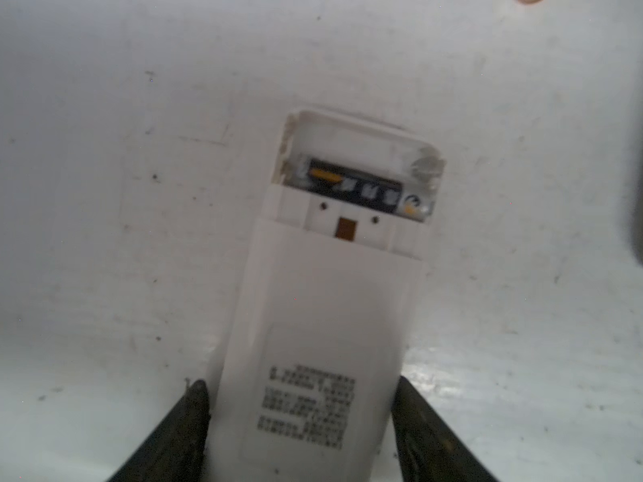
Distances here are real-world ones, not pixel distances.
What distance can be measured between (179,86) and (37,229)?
6.6cm

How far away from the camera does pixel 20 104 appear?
80 mm

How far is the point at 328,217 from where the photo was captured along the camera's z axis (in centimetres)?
7.9

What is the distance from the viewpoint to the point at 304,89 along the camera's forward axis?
86mm

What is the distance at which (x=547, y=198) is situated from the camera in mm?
92

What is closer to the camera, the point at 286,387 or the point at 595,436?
the point at 286,387

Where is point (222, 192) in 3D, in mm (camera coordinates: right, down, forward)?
(-33, -15, 87)

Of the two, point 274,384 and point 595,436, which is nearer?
point 274,384

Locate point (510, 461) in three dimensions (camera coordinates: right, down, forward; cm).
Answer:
(6.3, 6.9, 9.9)

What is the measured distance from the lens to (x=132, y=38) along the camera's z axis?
81 mm

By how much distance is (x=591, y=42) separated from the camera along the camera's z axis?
8.9 cm

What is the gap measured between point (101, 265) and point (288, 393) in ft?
0.241

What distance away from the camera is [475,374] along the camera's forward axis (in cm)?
9.6

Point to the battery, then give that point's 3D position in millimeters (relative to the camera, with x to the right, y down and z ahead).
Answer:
(356,187), at (10, -15, 84)

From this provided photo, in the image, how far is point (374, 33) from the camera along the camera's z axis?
86mm

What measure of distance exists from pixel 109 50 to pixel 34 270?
7.4 centimetres

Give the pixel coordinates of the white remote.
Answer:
(318, 313)

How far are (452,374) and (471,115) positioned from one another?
79mm
